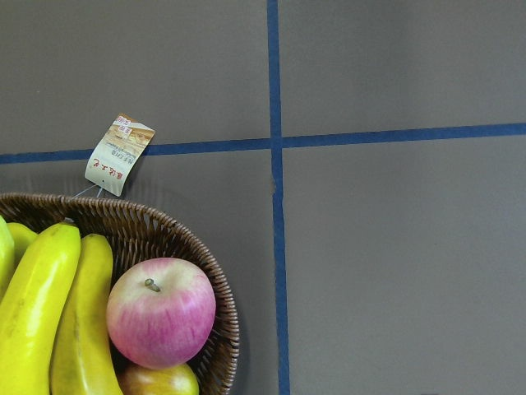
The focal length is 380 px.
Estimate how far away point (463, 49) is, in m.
0.33
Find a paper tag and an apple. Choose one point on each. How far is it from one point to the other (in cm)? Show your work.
Paper tag: pixel (113, 156), depth ≈ 36.1 cm
Apple: pixel (161, 302), depth ≈ 27.4 cm
Difference in the image plane ≈ 13.3 cm
Depth difference = 36.1 − 27.4 = 8.7 cm
Distance = √(difference in the image plane² + depth difference²) = √(13.3² + 8.7²) = 15.9 cm
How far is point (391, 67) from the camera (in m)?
0.34
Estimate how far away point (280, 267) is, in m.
0.35
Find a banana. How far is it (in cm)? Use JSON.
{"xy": [83, 370], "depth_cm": 26.1}
